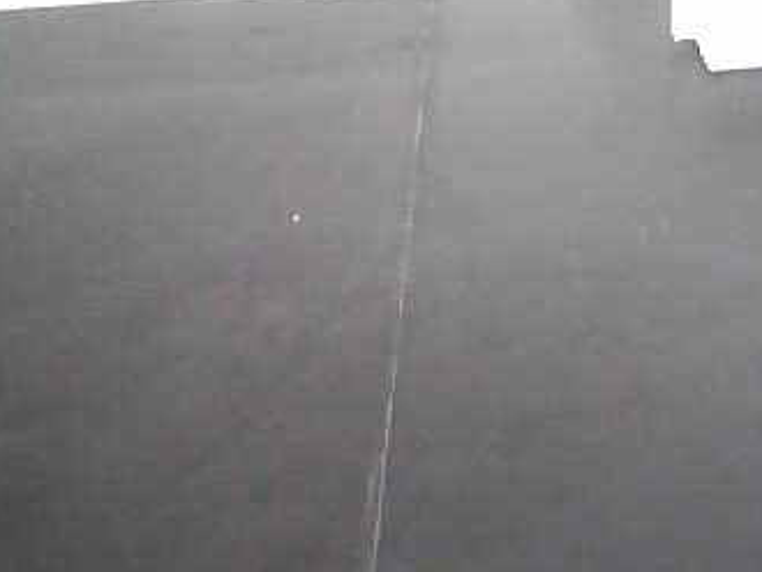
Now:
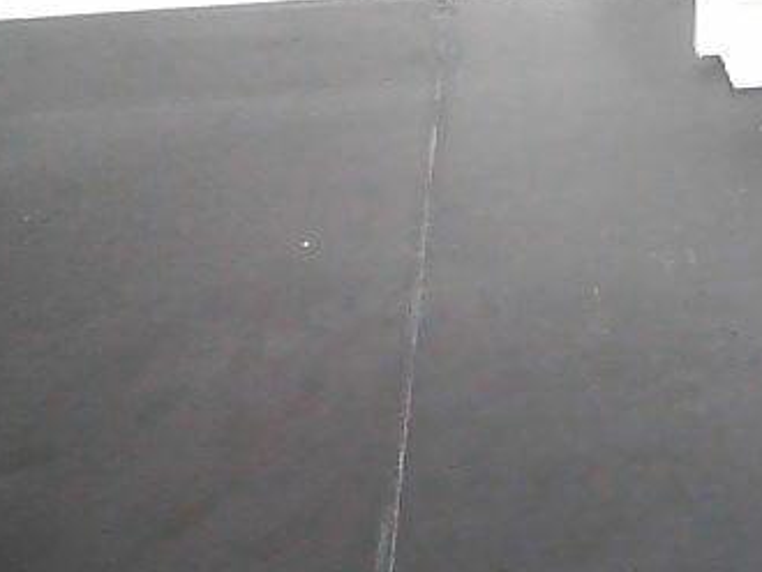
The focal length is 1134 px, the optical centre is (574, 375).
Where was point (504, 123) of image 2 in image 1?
[487, 105]
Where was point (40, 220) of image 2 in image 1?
[40, 197]
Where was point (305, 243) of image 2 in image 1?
[296, 217]
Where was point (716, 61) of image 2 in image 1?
[692, 45]
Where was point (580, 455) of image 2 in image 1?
[558, 407]
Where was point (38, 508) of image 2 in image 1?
[45, 459]
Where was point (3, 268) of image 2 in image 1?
[5, 242]
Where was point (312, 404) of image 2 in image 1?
[304, 364]
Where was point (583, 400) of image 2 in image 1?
[560, 357]
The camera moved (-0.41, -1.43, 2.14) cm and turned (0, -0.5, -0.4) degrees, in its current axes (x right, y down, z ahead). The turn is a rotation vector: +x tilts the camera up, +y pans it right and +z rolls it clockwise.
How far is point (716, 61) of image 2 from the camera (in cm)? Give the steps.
Match in image 1: (692, 45)
Lens distortion: small
With the camera's turn undone = (692, 45) rotated by (0, 0.5, 0.4) degrees = (704, 46)
Shift in y = 46 - 61 = -15 px
Pixels from centre = 46 - 375 = -329 px
Depth = (focal length * move down - pixels from centre * move ahead) / shift = (1134 * (-1.43) - (-329) * 2.14) / (-15) = (-1621.62 - (-704.06)) / (-15) = -917.56 / (-15) = 61.2 cm
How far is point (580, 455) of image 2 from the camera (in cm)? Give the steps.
Match in image 1: (558, 407)
Lens distortion: small
With the camera's turn undone = (558, 407) rotated by (0, 0.5, 0.4) degrees = (568, 407)
Shift in y = 407 - 455 = -48 px
Pixels from centre = 407 - 375 = 32 px
Depth = (focal length * move down - pixels from centre * move ahead) / shift = (1134 * (-1.43) - 32 * 2.14) / (-48) = (-1621.62 - 68.48) / (-48) = -1690.1 / (-48) = 35.2 cm
